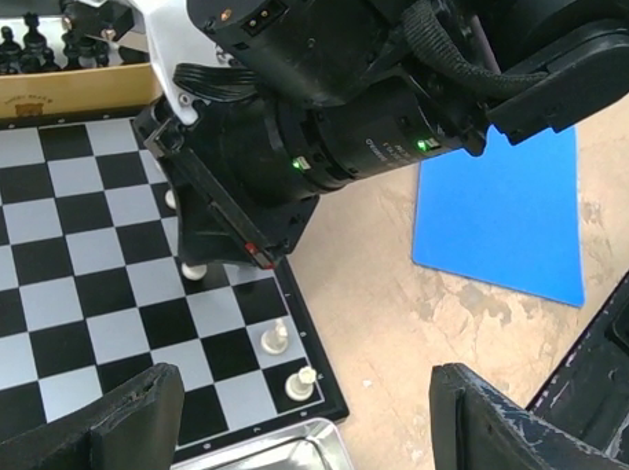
Prompt: Forward distance along the approach axis, fingertips to the cream-white pawn at [300, 381]? Answer in mm.
Response: About 122 millimetres

Prompt: So is the cream-white pawn at [300, 381] left of the fingers, or right of them?
Response: Left

